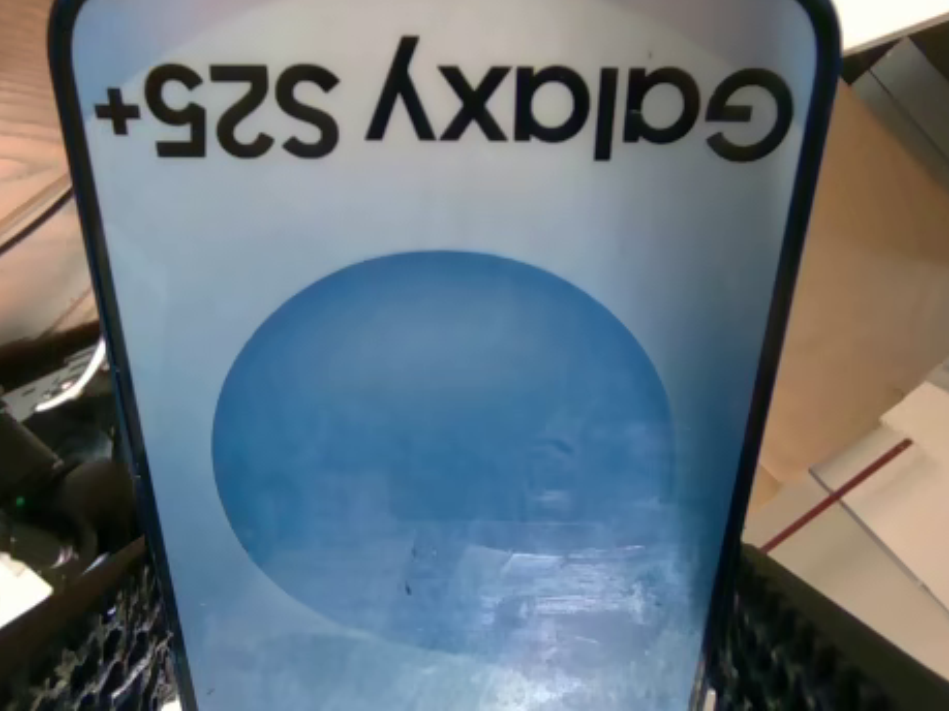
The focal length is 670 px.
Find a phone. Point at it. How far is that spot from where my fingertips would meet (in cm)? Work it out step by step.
Where the fingertips would meet: pixel (444, 578), depth ≈ 9.5 cm
Phone: pixel (443, 176), depth ≈ 6.7 cm
Forward = object depth - fingertip depth = 6.7 - 9.5 = -2.8 cm
Right of the fingertips ≈ 0.0 cm
Down from the fingertips ≈ -5.0 cm
Total distance = sqrt(forward^2 + right^2 + down^2) = sqrt((-2.8)^2 + 0.0^2 + (-5.0)^2) = 5.7 cm
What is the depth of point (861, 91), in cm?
82.8
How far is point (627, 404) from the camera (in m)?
0.077
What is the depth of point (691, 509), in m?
0.082
